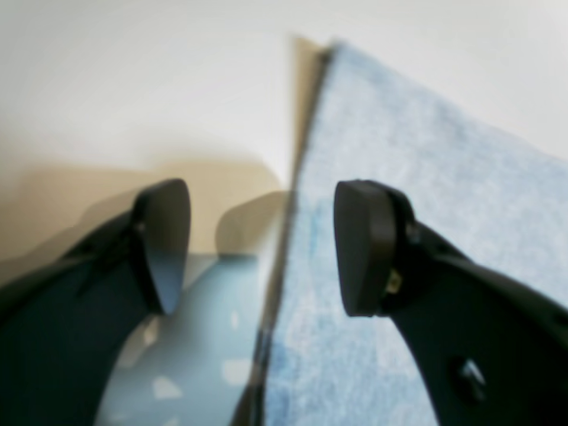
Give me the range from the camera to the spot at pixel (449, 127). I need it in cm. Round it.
17 centimeters from the camera.
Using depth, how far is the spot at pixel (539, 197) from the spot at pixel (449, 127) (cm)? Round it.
~8 centimeters
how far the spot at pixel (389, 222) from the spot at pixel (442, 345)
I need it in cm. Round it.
3 centimeters
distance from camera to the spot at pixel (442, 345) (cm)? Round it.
The spot at pixel (442, 345) sits about 7 centimeters away.
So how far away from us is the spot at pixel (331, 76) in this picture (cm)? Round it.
It's about 15 centimeters away.
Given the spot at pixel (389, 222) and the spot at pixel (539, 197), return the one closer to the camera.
The closer one is the spot at pixel (389, 222).
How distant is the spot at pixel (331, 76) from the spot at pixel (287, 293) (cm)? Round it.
My estimate is 10 centimeters.
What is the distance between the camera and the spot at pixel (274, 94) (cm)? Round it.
Close to 14 centimeters.
